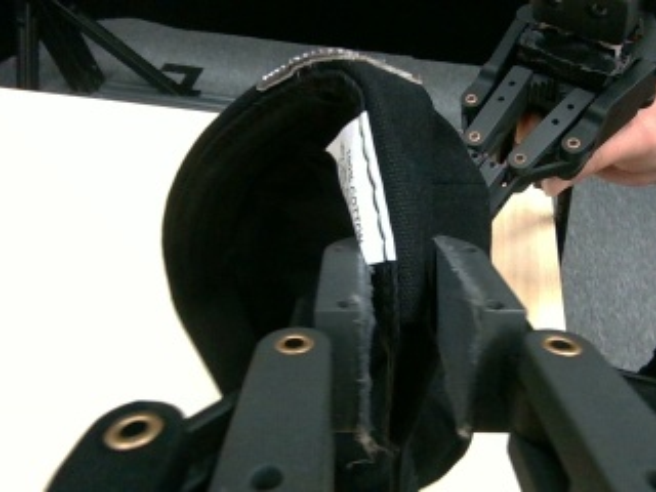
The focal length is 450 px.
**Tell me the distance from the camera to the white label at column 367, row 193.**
9.6cm

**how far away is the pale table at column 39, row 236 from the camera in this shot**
37.4cm

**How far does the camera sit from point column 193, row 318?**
17.8cm

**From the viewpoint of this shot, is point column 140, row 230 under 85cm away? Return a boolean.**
true

